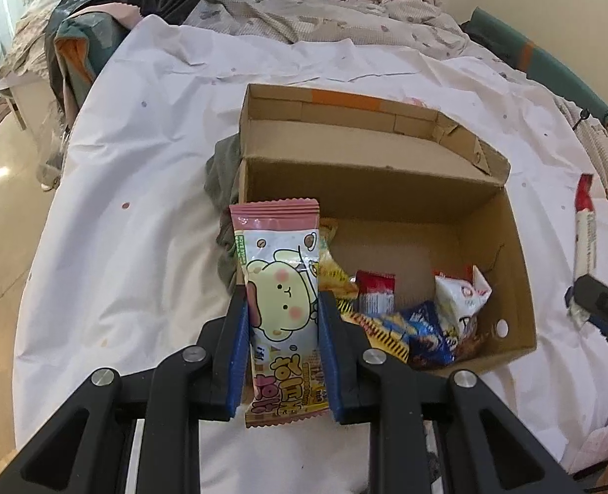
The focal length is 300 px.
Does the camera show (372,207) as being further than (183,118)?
No

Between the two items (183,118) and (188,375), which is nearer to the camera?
(188,375)

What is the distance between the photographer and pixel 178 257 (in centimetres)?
31.5

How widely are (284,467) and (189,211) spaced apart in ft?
0.972

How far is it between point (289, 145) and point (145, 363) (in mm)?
248

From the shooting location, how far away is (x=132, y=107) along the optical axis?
353mm

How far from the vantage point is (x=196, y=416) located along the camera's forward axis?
65 mm

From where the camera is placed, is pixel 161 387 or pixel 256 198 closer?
pixel 161 387

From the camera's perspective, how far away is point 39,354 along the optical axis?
0.219 metres

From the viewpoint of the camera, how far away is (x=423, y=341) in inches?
9.52

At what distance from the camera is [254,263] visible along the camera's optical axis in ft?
0.362

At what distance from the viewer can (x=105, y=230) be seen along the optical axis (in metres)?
0.304

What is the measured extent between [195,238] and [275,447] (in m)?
0.237

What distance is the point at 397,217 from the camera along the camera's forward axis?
1.115 ft

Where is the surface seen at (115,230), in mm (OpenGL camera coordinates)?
(-219, 15, -307)

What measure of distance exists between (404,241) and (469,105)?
0.471m

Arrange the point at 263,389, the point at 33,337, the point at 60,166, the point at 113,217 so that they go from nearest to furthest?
the point at 263,389 → the point at 33,337 → the point at 113,217 → the point at 60,166

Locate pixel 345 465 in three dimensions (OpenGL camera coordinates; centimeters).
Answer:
(4.2, -20.3, -22.7)

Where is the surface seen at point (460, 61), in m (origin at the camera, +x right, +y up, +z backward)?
(0.502, 0.557, -0.728)

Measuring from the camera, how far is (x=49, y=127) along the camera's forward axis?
0.465 metres

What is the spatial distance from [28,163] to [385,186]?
1.532 metres

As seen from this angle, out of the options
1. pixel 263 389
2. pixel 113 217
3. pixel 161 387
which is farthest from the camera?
pixel 113 217

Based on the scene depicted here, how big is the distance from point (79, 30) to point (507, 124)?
89.5cm
